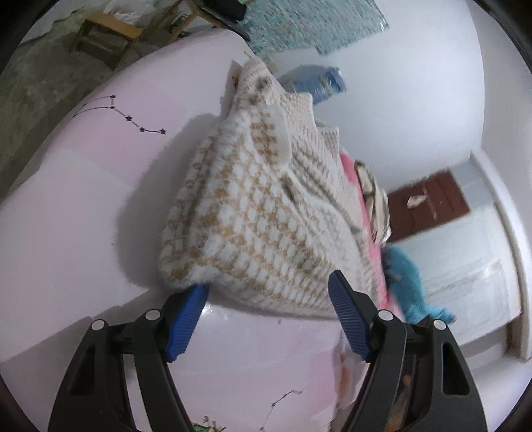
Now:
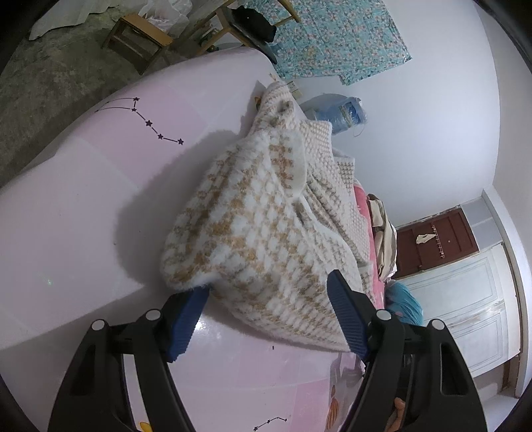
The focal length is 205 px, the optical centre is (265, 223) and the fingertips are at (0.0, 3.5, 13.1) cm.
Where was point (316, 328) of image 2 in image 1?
[318, 299]
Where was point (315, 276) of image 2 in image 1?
[310, 249]
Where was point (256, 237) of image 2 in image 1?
[243, 222]
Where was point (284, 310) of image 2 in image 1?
[285, 286]
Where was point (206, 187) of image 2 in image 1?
[193, 176]
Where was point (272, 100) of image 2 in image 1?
[250, 77]
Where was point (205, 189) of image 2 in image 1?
[192, 178]
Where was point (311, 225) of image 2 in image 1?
[301, 198]
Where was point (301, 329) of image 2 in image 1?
[303, 302]
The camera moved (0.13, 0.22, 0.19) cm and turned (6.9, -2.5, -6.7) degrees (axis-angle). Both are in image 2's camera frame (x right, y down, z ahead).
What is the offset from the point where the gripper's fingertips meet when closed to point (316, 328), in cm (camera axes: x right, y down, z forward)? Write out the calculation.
Match in image 1: (318, 299)
Lens distortion: too large to triangulate
Estimated depth ≈ 16.7 cm
Right of the camera ≈ 4.7 cm
Down from the camera ≈ 9.7 cm
Offset = (right, down, depth) - fingertips = (4.7, 9.7, 16.7) - (0.0, 3.5, 13.1) = (4.7, 6.2, 3.6) cm
Between the fingers? no
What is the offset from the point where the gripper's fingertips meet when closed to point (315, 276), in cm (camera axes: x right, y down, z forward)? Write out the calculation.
Match in image 1: (310, 249)
Lens distortion: small
Without the rotation = (310, 249) rotated by (-6.9, 2.5, 6.7) degrees = (316, 281)
Disparity in y = 281 - 276 = 5 px, too small to triangulate
Estimated depth ≈ 14.4 cm
Right of the camera ≈ 3.7 cm
Down from the camera ≈ 3.8 cm
Offset = (right, down, depth) - fingertips = (3.7, 3.8, 14.4) - (0.0, 3.5, 13.1) = (3.7, 0.3, 1.3) cm
Between the fingers? maybe
